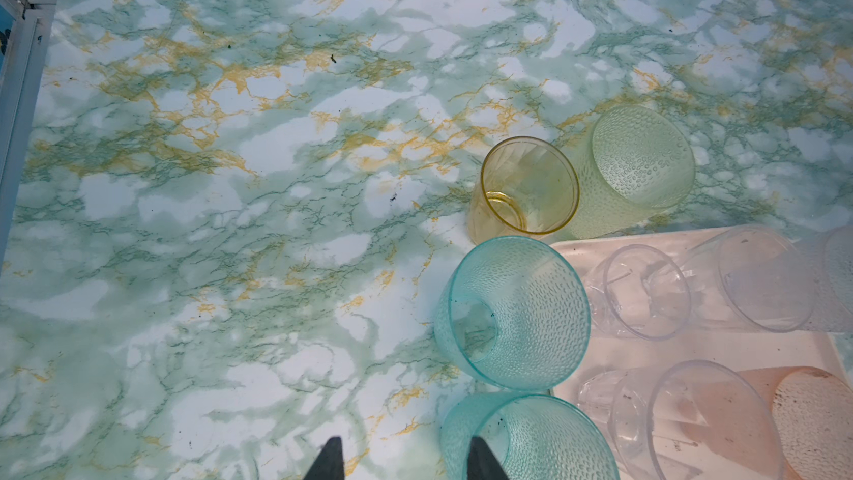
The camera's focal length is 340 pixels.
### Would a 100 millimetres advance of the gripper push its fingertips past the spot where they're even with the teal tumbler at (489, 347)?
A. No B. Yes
A.

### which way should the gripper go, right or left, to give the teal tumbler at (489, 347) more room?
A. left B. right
A.

